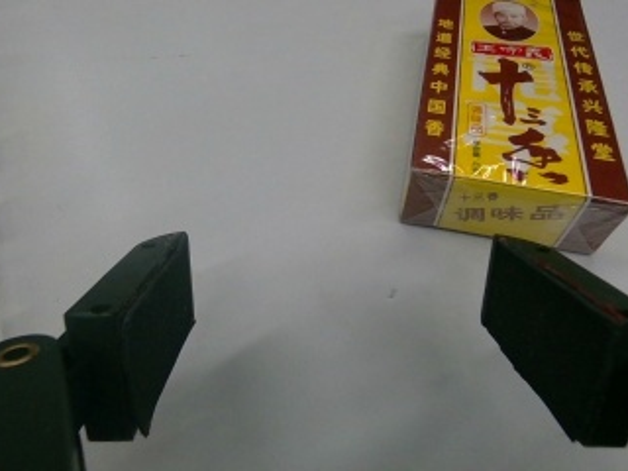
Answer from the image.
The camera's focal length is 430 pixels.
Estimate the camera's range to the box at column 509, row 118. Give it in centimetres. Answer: approximately 13.3 centimetres
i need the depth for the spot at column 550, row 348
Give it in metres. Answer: approximately 0.078 metres
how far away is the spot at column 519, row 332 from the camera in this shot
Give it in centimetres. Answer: approximately 8.7 centimetres
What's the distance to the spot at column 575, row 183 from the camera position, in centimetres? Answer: approximately 11.7 centimetres
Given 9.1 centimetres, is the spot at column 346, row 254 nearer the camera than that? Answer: no
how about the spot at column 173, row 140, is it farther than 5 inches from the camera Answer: yes
